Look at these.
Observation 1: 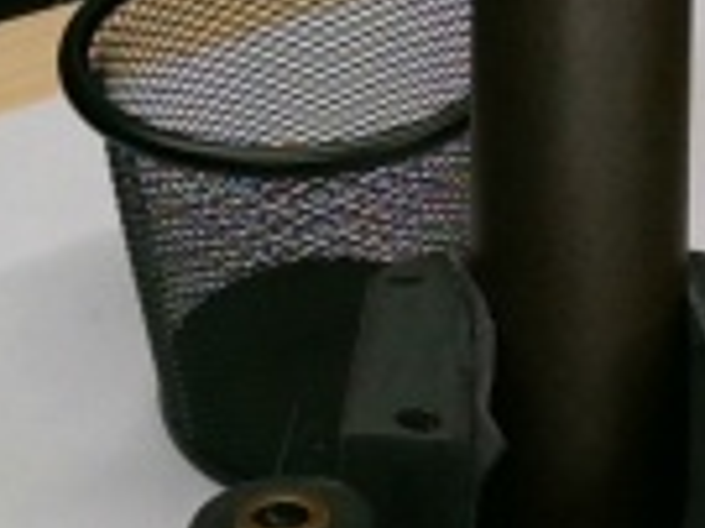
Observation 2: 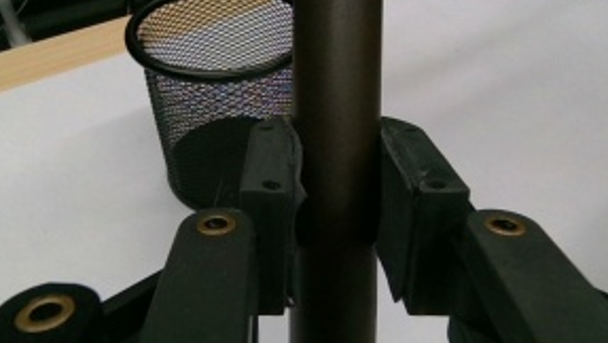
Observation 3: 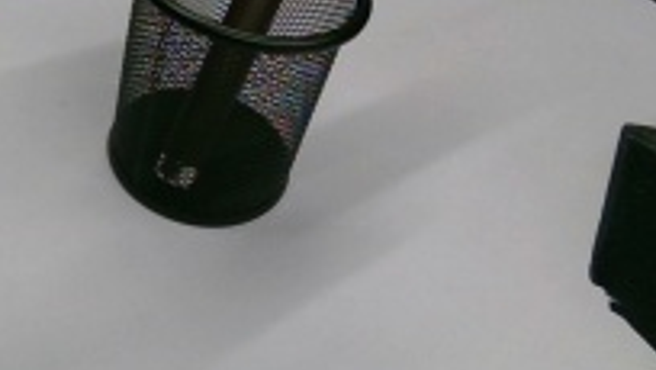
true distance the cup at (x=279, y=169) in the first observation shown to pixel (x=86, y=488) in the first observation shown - 111 millimeters
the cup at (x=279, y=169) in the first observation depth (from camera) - 198 millimeters
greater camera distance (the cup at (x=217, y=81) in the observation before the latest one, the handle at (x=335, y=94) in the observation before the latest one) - The cup
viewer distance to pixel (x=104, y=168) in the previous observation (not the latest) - 286 millimeters
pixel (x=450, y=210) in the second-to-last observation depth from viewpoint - 78 millimeters
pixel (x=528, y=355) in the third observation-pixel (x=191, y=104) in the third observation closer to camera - Pixel (x=191, y=104) in the third observation
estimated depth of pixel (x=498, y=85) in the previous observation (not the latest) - 357 millimeters
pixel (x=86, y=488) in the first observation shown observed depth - 270 millimeters
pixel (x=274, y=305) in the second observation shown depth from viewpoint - 82 millimeters
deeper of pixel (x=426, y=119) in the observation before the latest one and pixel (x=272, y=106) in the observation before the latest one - Pixel (x=426, y=119) in the observation before the latest one
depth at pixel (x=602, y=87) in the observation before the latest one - 360 millimeters
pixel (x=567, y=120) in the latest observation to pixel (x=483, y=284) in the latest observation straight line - 156 millimeters
